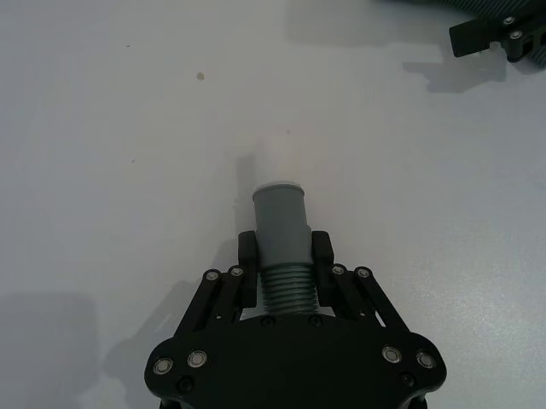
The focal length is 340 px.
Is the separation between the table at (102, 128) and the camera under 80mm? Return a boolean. False
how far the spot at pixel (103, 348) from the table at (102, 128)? Roughly 122mm.
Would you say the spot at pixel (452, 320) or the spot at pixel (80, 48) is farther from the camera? The spot at pixel (80, 48).
